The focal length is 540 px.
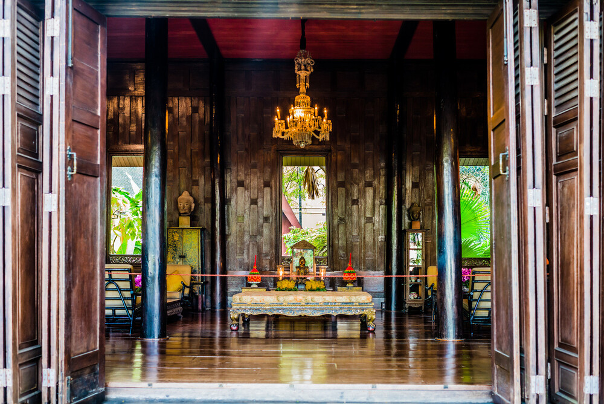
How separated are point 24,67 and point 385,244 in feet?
25.7

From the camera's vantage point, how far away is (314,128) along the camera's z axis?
834 cm

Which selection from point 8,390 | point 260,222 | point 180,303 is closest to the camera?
point 8,390

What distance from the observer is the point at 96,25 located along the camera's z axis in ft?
14.2

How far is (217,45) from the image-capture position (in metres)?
10.2

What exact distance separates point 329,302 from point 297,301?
0.42 metres

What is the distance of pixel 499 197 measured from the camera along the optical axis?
13.6 ft

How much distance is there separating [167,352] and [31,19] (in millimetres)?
3441

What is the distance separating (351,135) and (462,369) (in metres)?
6.48

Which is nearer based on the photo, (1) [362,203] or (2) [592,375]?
(2) [592,375]

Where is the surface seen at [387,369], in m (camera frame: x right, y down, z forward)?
(0.77, 1.50, 4.87)

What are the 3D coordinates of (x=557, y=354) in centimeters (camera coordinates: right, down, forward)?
(180, 107, 382)

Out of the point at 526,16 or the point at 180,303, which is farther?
the point at 180,303

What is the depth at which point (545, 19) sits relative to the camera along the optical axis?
4.12 metres

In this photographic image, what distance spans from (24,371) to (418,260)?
7511 millimetres

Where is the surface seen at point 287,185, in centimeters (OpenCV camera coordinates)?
(-28, -32, 1070)

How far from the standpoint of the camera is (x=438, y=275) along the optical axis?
22.9ft

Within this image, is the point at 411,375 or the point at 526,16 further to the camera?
the point at 411,375

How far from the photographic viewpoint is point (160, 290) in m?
6.85

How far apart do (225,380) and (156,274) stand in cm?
275

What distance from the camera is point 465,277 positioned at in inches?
408

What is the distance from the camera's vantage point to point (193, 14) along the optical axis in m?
4.38

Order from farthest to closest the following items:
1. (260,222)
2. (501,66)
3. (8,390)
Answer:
(260,222) > (501,66) > (8,390)
